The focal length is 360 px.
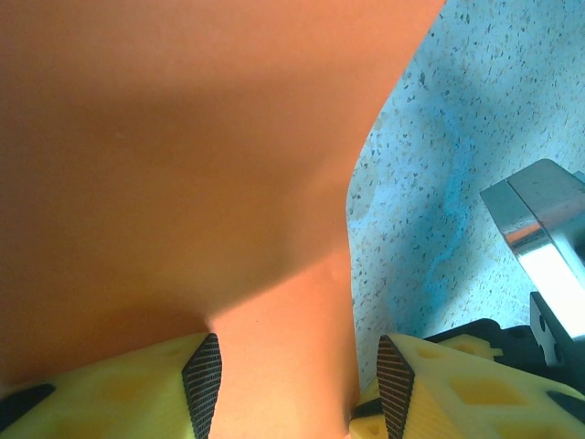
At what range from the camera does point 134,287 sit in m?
0.075

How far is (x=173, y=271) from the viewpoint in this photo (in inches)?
3.14

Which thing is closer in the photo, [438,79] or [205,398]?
[205,398]

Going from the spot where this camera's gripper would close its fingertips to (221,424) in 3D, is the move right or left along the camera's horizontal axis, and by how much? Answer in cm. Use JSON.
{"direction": "left", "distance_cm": 2.2}

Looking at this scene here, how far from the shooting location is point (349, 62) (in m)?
0.098

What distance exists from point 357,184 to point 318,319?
0.155ft

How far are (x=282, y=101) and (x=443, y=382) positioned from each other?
0.068 metres

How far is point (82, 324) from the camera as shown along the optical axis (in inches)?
2.78

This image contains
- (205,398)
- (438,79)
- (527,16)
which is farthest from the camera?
(527,16)

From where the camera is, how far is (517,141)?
19.8 centimetres

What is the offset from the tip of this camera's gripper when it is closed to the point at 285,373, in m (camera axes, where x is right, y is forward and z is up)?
(-0.004, 0.024, -0.017)

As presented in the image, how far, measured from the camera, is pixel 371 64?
10.5cm

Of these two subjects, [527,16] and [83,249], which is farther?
[527,16]

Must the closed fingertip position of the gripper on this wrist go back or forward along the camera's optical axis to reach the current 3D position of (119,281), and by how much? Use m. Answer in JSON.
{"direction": "back", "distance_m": 0.021}

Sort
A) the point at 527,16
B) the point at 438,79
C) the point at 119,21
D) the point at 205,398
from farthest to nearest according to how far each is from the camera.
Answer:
the point at 527,16
the point at 438,79
the point at 205,398
the point at 119,21

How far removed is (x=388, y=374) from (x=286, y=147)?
6.1 centimetres

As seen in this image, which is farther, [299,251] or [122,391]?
[299,251]

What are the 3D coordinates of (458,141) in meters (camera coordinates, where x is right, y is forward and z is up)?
(0.072, 0.153, 0.034)

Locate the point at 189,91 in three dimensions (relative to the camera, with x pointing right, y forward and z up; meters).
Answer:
(-0.021, 0.071, 0.025)

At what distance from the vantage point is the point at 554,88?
21.5 cm

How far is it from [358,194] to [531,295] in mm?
98

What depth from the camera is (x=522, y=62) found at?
17.5 centimetres

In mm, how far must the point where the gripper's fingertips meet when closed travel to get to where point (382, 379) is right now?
23

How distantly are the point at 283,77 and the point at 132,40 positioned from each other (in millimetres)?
34

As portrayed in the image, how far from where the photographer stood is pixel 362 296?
13.5 centimetres

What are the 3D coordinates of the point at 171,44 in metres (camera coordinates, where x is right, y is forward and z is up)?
(-0.023, 0.066, 0.033)

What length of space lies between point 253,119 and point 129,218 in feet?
0.114
